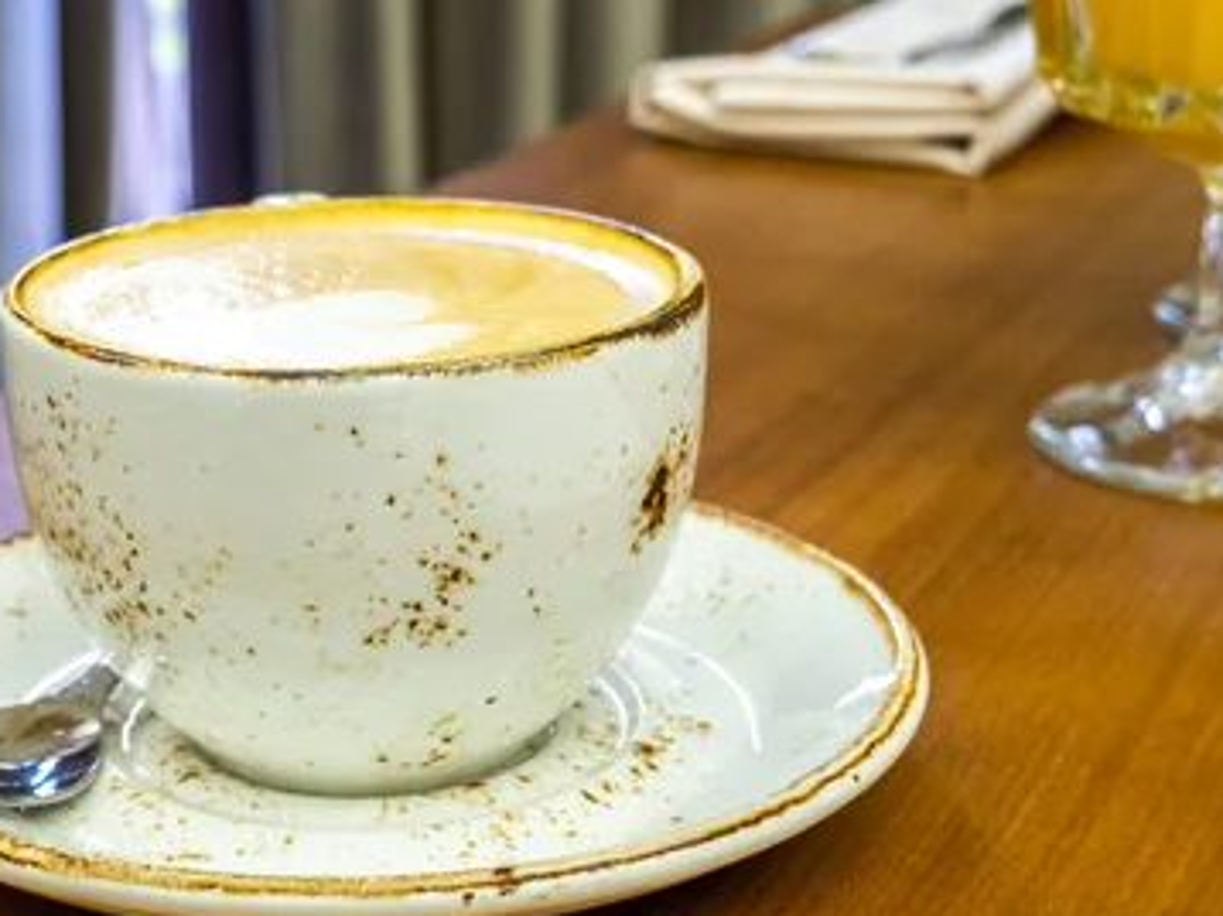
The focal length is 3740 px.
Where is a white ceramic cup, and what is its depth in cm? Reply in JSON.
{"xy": [363, 534], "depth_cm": 50.6}
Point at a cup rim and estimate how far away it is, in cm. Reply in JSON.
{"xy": [360, 374], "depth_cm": 49.9}
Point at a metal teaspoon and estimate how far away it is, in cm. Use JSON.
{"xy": [22, 746], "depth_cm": 53.4}
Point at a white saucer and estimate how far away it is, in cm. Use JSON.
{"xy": [469, 856], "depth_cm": 51.2}
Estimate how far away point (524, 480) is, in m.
0.510
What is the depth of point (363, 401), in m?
0.499
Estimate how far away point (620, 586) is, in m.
0.531
